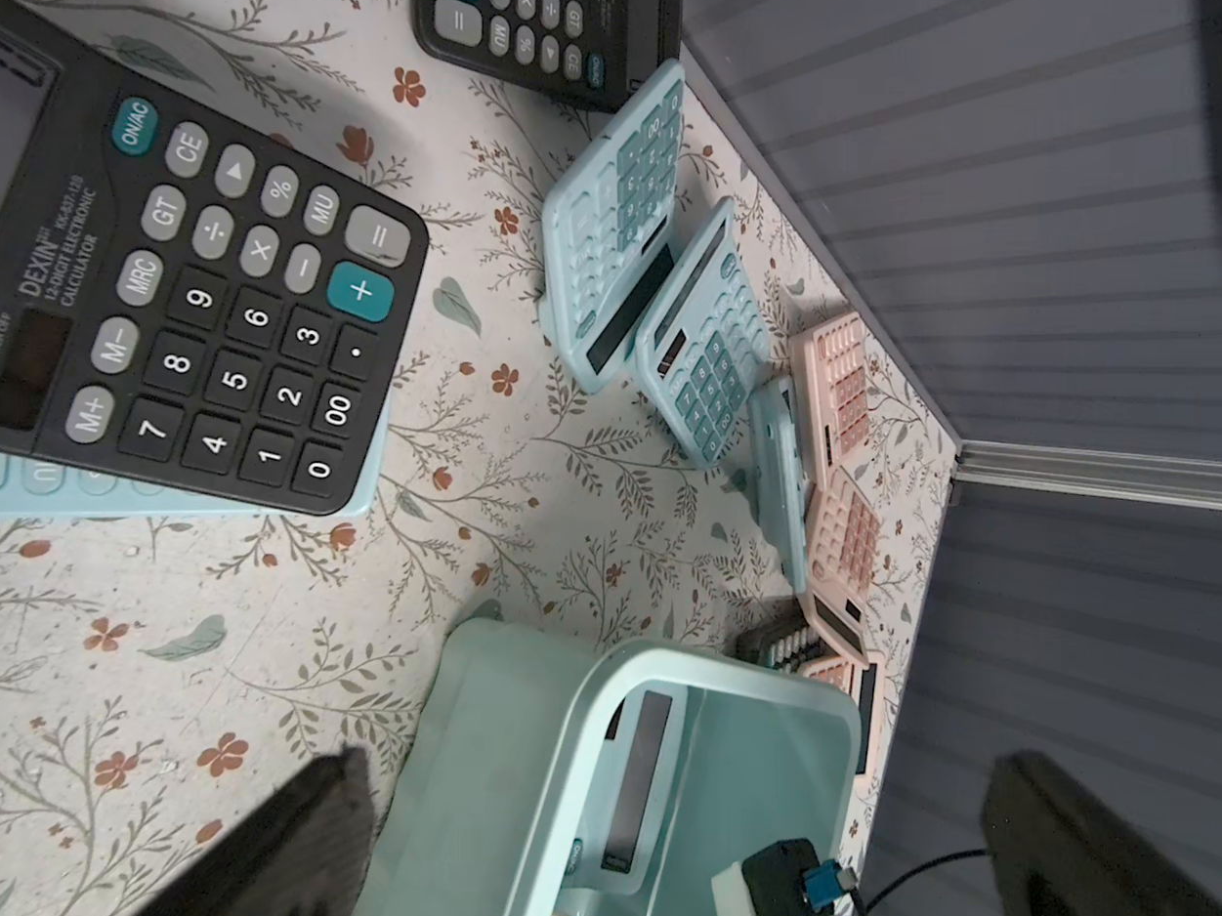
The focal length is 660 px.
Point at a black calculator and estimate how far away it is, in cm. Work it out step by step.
Location: (97, 255)
Edge pixels: (55, 463), (154, 84)
Size in the image = sqrt((154 - 55)**2 + (463 - 84)**2) = 392 px
True size ~ 11.6 cm
Depth = focal length * true size / size in the image = 660 * 11.6 / 392 = 19.5 cm
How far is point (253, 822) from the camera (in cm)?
8.0
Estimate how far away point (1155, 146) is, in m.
0.412
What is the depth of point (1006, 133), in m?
0.444
